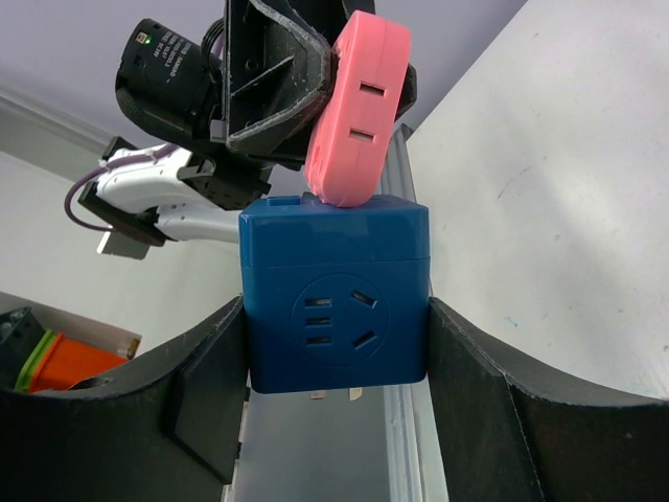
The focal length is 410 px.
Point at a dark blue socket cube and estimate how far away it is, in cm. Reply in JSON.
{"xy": [336, 277], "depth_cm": 12.7}
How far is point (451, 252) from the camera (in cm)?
46.2
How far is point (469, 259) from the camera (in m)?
0.431
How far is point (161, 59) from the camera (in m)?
0.255
